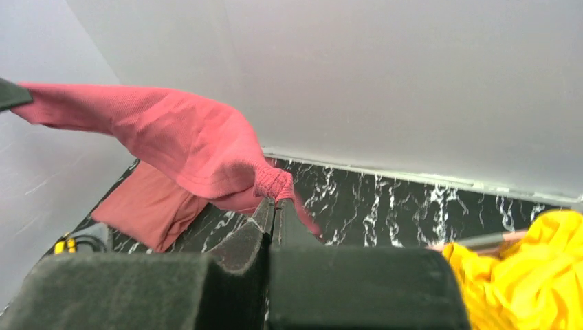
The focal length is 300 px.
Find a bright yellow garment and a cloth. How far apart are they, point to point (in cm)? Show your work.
Bright yellow garment: at (521, 287), depth ~ 37.0 cm
Cloth: at (179, 130), depth ~ 26.8 cm
Difference across the image ~ 43.1 cm
Depth difference = 37.0 - 26.8 = 10.2 cm
Straight-line distance = sqrt(difference across the image**2 + depth difference**2) = sqrt(43.1**2 + 10.2**2) = 44.3 cm
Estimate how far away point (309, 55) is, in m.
0.599
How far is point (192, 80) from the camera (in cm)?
75.9
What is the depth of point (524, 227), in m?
0.588
